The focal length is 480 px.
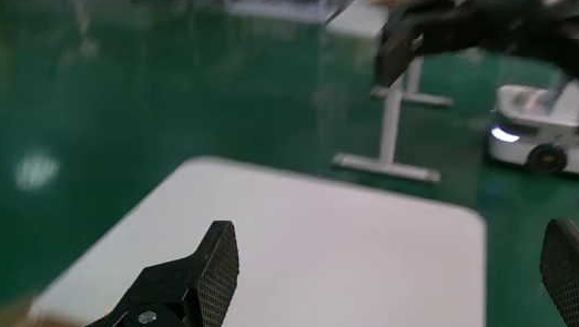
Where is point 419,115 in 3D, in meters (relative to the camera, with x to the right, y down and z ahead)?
(0.774, -0.283, 2.815)

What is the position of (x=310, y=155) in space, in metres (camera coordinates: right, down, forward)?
(0.113, -0.037, 2.511)

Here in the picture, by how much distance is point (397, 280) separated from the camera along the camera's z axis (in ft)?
2.27

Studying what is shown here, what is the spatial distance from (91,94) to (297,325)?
2823 millimetres

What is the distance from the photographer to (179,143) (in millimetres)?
2632

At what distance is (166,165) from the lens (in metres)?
2.44

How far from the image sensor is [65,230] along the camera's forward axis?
203.7cm

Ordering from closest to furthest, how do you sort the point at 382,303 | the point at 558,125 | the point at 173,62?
the point at 382,303, the point at 558,125, the point at 173,62

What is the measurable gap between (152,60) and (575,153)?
279.7 cm

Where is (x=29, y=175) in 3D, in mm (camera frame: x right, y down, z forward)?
(-1161, 64, 2376)

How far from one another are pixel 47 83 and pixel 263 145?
59.49 inches

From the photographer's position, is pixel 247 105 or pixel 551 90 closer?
pixel 551 90

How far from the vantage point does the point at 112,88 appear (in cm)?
320.8

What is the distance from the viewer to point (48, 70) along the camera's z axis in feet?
11.15

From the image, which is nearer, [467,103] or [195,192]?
[195,192]

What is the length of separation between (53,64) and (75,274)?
3.16 meters

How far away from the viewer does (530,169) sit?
224.2 cm

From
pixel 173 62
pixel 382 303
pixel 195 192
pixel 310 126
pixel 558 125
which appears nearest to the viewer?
pixel 382 303

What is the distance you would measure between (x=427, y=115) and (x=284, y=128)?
846 millimetres

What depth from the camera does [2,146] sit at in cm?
258.8

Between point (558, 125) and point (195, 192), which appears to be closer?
point (195, 192)

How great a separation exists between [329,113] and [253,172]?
2051mm

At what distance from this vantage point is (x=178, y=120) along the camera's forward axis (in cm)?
284.1
